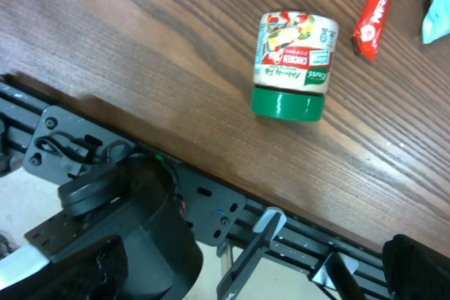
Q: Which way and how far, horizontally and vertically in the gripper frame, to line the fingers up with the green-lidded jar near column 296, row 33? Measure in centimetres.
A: 3.0 cm to the right, then 6.2 cm up.
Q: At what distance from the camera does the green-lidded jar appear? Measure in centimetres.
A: Approximately 20.9 cm.
